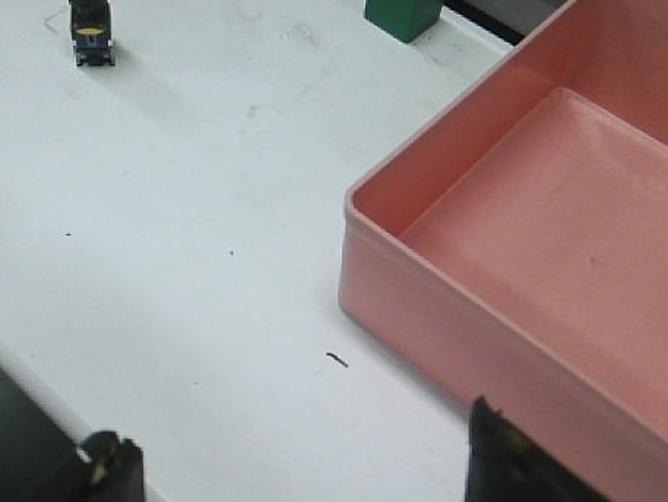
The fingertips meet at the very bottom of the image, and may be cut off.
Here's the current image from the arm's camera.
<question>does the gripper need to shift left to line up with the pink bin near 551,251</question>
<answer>no</answer>
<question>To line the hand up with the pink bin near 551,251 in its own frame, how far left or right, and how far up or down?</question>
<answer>0.177 meters right / 0.084 meters down</answer>
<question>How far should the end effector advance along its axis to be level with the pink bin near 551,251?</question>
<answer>0.378 meters</answer>
